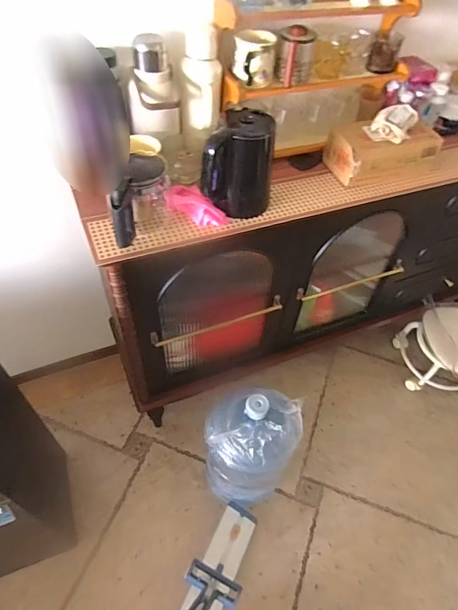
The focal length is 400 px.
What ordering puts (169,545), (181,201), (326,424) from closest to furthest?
(181,201) < (169,545) < (326,424)

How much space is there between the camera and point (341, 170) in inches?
35.99

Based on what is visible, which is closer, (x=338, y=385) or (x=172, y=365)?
(x=172, y=365)

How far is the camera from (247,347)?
128.2cm

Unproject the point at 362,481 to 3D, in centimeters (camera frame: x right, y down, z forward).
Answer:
(42.3, 55.8, 125.6)

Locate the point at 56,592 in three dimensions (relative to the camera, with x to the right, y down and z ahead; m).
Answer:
(-0.446, 0.747, 1.040)

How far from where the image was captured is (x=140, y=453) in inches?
50.69

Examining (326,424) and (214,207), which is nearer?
(214,207)

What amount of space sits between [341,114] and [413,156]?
0.216 metres

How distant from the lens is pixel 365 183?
0.919m

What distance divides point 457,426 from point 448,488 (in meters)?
0.214

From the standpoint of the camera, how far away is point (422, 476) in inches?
52.13

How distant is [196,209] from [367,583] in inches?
42.23

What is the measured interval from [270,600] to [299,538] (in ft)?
0.583

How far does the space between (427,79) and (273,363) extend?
0.978 meters

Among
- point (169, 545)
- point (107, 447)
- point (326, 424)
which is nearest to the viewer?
point (169, 545)

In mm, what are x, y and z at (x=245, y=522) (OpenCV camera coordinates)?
(48, 620, 1133)

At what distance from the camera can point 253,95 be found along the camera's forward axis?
868 mm

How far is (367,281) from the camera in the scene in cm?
136.9

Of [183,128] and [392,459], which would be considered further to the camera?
[392,459]

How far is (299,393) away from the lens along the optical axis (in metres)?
1.486

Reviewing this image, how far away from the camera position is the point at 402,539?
112.4 cm

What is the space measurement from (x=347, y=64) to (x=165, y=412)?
1.126 m
